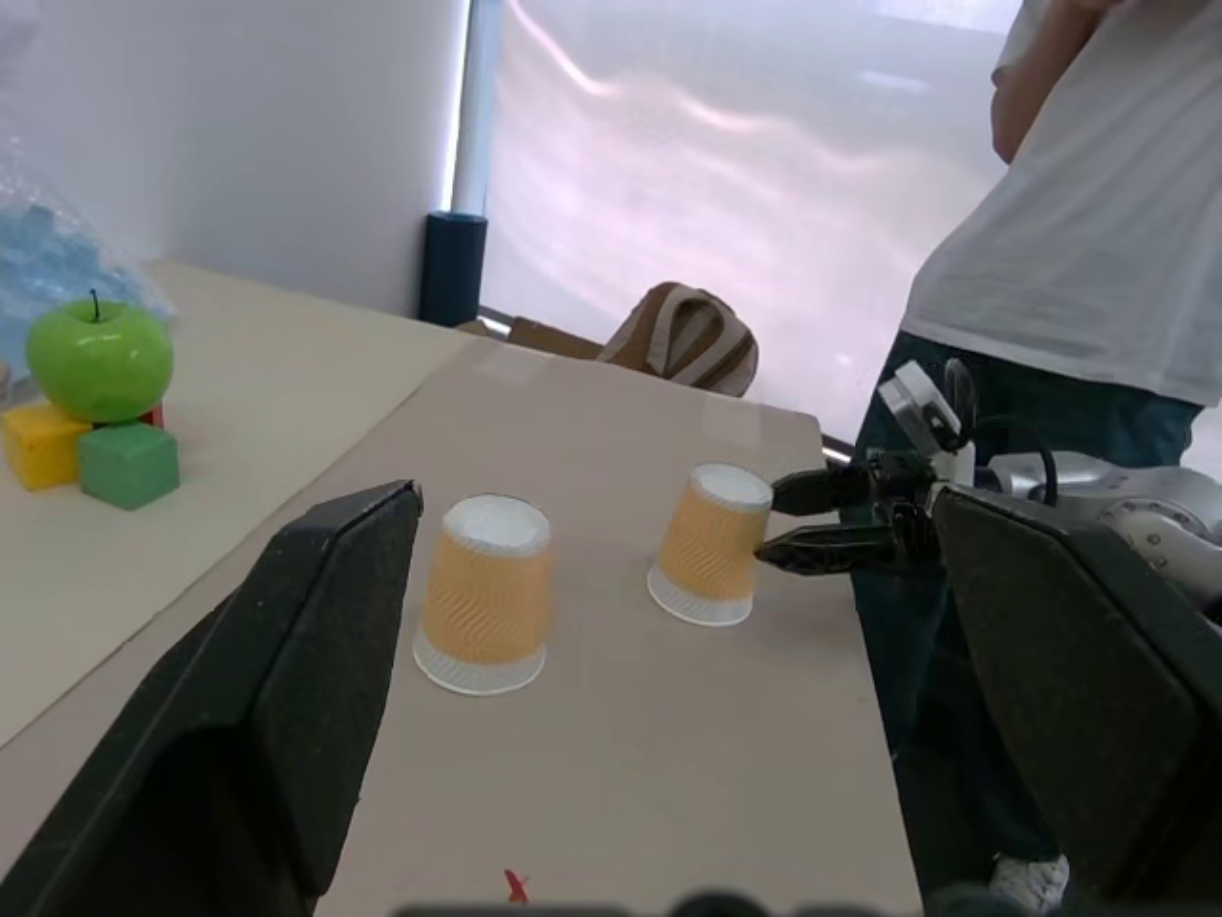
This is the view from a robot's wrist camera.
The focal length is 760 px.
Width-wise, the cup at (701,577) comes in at 5 cm.
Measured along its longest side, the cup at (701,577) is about 10 cm.
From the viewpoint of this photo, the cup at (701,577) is 46 cm away.
